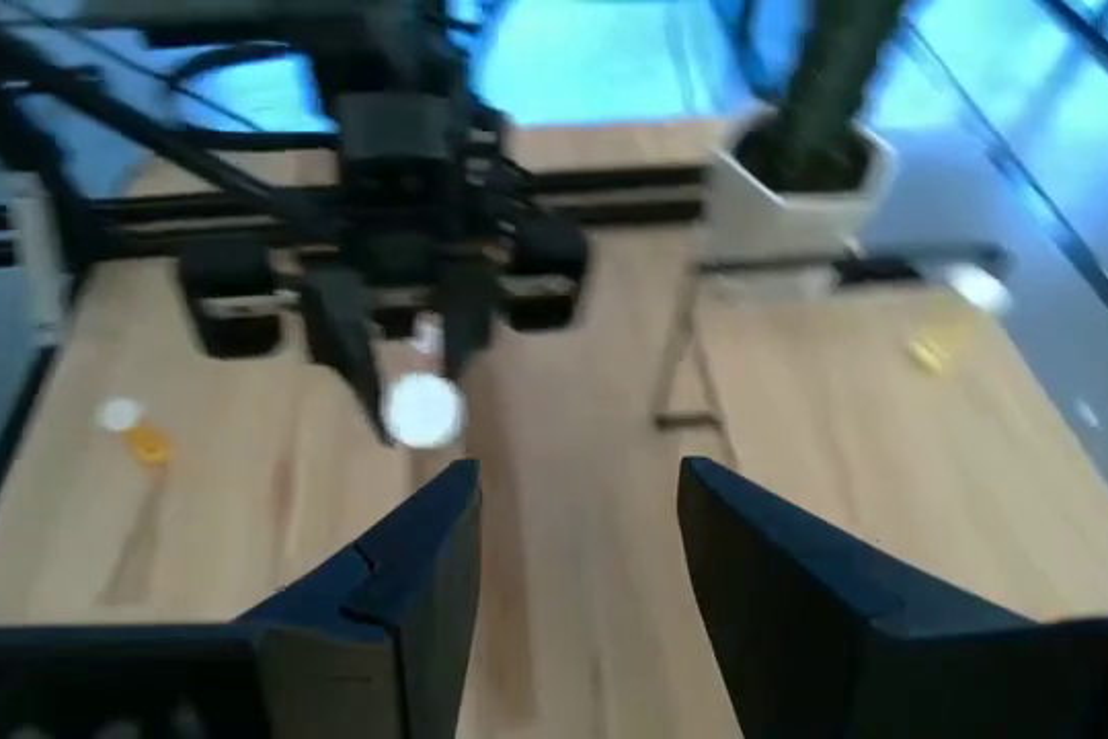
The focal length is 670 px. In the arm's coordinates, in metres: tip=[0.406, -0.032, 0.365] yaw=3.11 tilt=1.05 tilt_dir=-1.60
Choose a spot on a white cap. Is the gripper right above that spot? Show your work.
White cap: at (425, 401)
Spot straight below the gripper: below the picture
Error right in the picture ≈ -0.047 m
Error up in the picture ≈ 0.085 m
Picture right, in the arm's axes = (cos(yaw), sin(yaw)) = (cos(3.11), sin(3.11)) = (-1.000, 0.032)
Picture up, in the arm's axes = (-sin(yaw), cos(yaw)) = (-0.032, -1.000)
Move = error right * picture right + error up * picture up = -0.047 * (-1.000, 0.032) + 0.085 * (-0.032, -1.000) = (0.044, -0.087) m
Goal = tip + move = (0.406, -0.032) + (0.044, -0.087) = (0.450, -0.119) m
Length of the move = sqrt(0.044^2 + (-0.087)^2) = 0.097 m
Lined up (within 0.02 m)? 0.097 >= 0.02, so no
